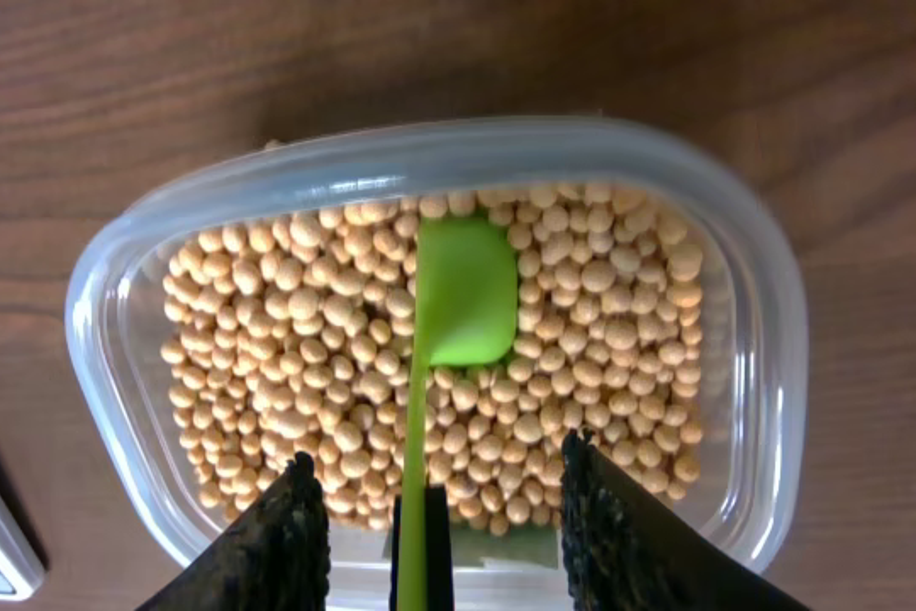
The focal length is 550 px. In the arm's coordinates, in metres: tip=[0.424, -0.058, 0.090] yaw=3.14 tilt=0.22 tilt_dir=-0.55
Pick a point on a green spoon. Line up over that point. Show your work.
Green spoon: pixel (465, 299)
Where the gripper would land: (460, 382)
Gap right in the picture ≈ 0.002 m
Gap up in the picture ≈ 0.023 m
Picture right, in the arm's axes = (cos(yaw), sin(yaw)) = (cos(3.14), sin(3.14)) = (-1.000, 0.002)
Picture up, in the arm's axes = (-sin(yaw), cos(yaw)) = (-0.002, -1.000)
Move = gap right × picture right + gap up × picture up = 0.002 × (-1.000, 0.002) + 0.023 × (-0.002, -1.000) = (-0.002, -0.023) m
Goal = tip + move = (0.424, -0.058) + (-0.002, -0.023) = (0.422, -0.081) m
Distance to move = √((-0.002)² + (-0.023)²) = 0.023 m
Lined up to begin with (within 0.02 m)? 0.023 ≥ 0.02, so no
